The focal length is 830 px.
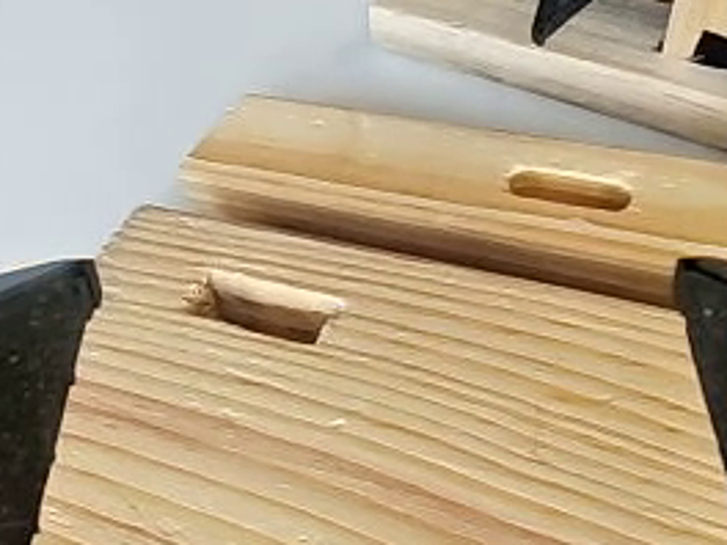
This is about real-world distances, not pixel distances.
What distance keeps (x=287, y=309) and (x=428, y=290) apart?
0.110 ft

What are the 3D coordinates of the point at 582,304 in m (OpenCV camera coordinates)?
(0.047, 0.007, 0.181)

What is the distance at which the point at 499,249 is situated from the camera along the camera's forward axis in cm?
20.2

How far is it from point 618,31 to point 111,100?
171 millimetres

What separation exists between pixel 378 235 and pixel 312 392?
53 mm

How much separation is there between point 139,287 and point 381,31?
0.14m

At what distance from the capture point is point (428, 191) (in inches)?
8.32

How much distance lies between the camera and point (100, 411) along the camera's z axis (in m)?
0.18

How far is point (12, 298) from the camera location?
0.256 ft

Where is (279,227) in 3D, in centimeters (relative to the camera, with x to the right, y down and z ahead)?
(-2.3, -1.3, 22.8)

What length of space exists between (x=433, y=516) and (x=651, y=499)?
0.128 feet

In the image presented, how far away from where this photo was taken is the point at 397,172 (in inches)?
8.54

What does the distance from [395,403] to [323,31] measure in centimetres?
17.1

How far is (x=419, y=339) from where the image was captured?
180mm

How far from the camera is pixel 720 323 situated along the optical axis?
8.8 cm

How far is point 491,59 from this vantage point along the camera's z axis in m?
0.27

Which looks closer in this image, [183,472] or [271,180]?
[183,472]

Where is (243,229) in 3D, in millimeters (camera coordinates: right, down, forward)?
(-30, -11, 206)

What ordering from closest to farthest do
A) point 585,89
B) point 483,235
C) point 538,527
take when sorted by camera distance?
point 538,527, point 483,235, point 585,89

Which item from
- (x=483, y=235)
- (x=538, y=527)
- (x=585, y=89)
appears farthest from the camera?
(x=585, y=89)

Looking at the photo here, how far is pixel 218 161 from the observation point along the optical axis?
22.8cm

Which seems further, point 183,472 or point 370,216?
point 370,216
